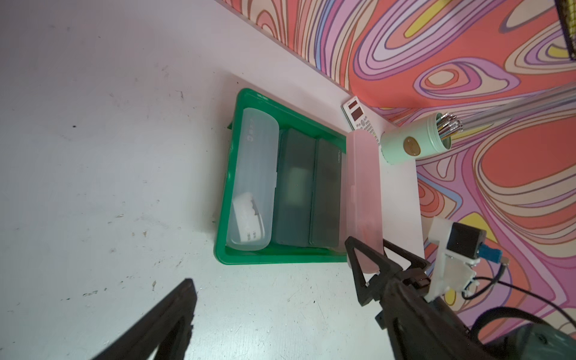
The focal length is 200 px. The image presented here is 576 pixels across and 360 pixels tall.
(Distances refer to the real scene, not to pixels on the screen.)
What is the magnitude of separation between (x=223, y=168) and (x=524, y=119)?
2.855 ft

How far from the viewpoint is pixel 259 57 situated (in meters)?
0.423

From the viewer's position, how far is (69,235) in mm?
224

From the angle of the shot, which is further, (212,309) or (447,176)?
(447,176)

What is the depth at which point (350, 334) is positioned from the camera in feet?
1.417

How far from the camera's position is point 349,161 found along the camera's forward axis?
337mm

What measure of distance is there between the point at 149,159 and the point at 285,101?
28.2 cm

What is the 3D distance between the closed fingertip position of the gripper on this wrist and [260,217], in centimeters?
22.7

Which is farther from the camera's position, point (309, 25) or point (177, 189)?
point (309, 25)

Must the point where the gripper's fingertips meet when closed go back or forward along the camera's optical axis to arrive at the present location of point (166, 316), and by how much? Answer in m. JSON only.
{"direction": "back", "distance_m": 0.022}

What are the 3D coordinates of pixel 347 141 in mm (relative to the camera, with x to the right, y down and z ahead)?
(102, -58, 348)

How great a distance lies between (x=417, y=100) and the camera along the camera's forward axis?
0.645 m

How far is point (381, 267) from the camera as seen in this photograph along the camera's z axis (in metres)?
0.265

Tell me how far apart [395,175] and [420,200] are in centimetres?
22.6

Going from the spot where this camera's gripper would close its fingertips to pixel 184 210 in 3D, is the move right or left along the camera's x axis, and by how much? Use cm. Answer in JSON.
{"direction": "left", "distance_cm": 15.1}

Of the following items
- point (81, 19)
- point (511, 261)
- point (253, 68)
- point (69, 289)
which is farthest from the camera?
point (511, 261)

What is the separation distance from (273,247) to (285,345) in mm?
165

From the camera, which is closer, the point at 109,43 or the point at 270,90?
the point at 109,43

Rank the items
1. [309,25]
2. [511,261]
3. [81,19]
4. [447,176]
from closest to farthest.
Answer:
[81,19]
[309,25]
[511,261]
[447,176]

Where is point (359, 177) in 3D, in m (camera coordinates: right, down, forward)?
(0.116, 0.000, 0.329)

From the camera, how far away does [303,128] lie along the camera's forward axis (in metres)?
0.400

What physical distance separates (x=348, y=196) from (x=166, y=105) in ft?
1.014

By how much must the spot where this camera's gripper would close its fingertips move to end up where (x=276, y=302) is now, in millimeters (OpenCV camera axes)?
(-21, 153, 253)

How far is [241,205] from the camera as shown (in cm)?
30.5

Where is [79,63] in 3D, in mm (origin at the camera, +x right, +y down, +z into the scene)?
(-265, -134, 254)

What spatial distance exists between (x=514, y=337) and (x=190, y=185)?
15.37 inches

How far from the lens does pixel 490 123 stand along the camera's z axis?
658mm
